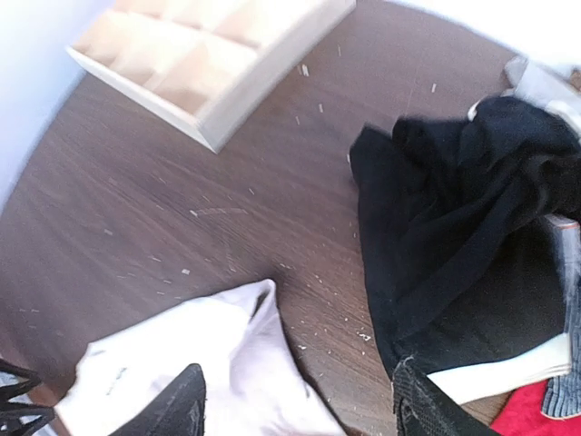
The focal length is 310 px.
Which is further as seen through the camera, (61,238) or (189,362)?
(61,238)

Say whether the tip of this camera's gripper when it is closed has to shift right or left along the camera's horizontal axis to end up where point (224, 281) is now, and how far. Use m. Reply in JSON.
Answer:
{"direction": "left", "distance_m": 0.062}

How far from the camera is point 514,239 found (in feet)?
0.600

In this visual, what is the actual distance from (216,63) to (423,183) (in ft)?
0.826

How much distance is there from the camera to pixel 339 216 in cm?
25.9

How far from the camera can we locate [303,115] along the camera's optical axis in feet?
0.957

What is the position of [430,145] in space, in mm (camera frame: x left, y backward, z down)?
(-99, -206, -51)

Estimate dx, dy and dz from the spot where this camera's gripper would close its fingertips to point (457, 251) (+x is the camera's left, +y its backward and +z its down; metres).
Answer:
(-0.106, -0.090, -0.032)

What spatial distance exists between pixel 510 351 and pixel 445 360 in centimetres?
5.0

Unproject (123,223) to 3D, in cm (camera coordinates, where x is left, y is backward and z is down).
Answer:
(17.8, -28.8, 0.8)

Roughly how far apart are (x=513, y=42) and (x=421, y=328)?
1.198ft

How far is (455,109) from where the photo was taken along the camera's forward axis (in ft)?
0.889

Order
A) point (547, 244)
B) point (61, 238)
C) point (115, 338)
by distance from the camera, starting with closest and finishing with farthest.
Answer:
point (547, 244), point (115, 338), point (61, 238)

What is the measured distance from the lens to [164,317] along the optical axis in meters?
0.255

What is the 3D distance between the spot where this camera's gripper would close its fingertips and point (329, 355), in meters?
0.149

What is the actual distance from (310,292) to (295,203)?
0.077 m

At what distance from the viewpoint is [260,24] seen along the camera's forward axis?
0.319 m

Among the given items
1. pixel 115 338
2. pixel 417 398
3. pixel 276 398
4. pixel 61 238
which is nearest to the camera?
pixel 417 398

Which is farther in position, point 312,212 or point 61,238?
point 61,238

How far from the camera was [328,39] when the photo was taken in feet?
1.045

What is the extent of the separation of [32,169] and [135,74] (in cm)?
23.9

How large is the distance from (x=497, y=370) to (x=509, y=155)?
0.153 metres

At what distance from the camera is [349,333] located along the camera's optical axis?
0.231m

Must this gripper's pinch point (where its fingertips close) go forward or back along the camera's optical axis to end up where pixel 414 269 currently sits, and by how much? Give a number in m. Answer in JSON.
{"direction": "forward", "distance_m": 0.117}

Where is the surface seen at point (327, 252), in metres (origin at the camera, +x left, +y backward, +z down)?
(-0.027, -0.252, 0.030)

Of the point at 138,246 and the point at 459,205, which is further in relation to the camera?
the point at 138,246

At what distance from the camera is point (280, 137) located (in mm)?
288
